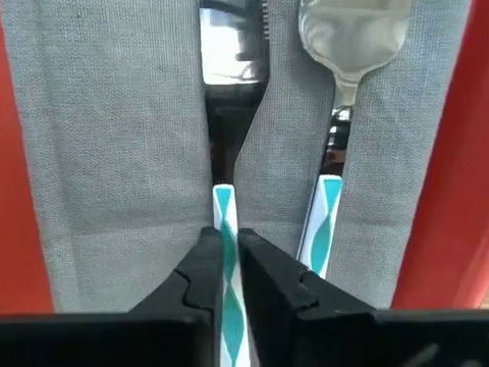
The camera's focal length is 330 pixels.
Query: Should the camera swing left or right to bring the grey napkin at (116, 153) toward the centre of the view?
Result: left
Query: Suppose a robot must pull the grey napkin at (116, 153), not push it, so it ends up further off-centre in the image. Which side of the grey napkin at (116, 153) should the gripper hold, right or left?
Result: left
